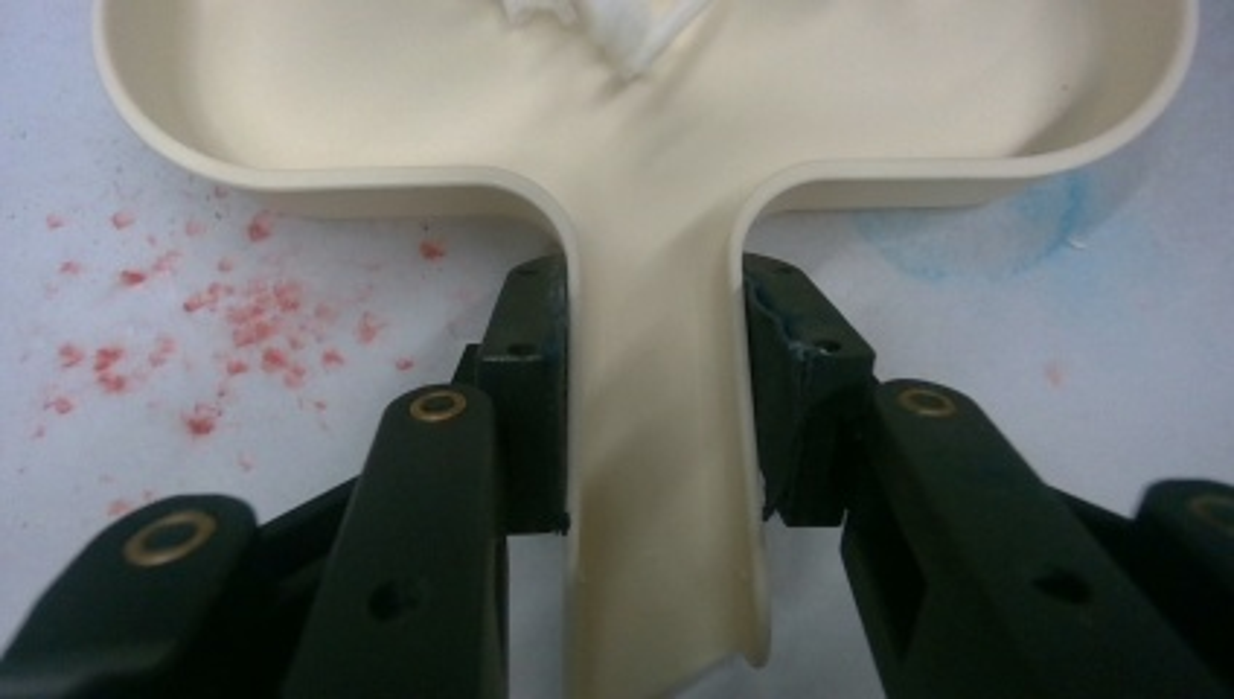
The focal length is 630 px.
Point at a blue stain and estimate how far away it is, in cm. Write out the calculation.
Location: (988, 243)
Opposite edges: (883, 254), (1095, 215)
Size in pixels = sqrt((1095 - 883)^2 + (254 - 215)^2) = 216 px
Physical size ≈ 4.0 cm
Distance from the camera = focal length * physical size / size in pixels = 630 * 4.0 / 216 = 11.7 cm
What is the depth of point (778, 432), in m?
0.08
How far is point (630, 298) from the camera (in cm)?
10.2
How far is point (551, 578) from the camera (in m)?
0.10
